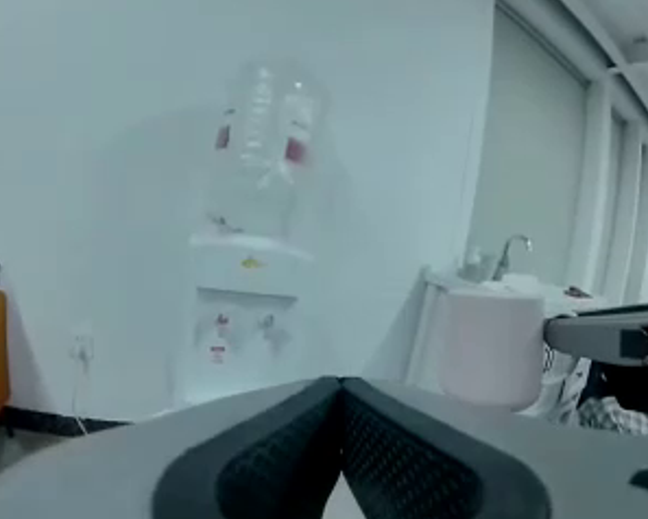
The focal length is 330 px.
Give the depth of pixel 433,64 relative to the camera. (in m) The distance from the camera to pixel 433,64 is 1.287 metres.
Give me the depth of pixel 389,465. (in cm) The depth of pixel 389,465 is 8.6 centimetres.
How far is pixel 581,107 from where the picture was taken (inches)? Pixel 581,107 is at a depth of 84.9 inches.
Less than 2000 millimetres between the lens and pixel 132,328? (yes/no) yes
